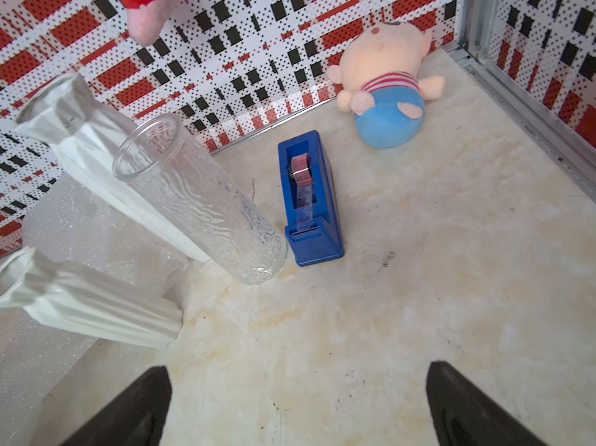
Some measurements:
Input: Along the tool's pointing axis, how far past the tip is the tall white vase located at (67,296) (inches)?
Output: 5.5 inches
Input: For the tall white vase located at (67,296), what's the left/right correction for the gripper (inches)?
Output: 8.6 inches to the left
